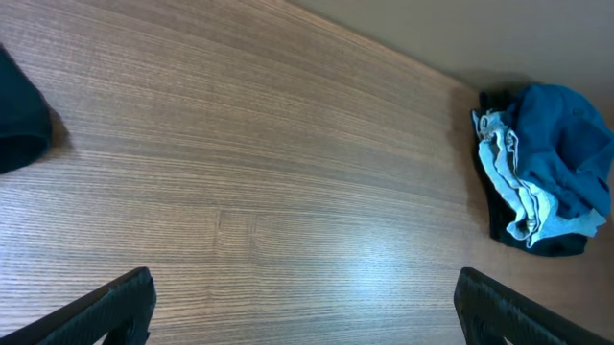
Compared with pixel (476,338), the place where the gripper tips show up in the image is higher.
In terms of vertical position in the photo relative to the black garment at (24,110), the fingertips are further down.
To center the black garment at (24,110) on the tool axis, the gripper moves 21.1 cm to the left and 1.3 cm up.
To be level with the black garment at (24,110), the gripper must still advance 15.6 cm.
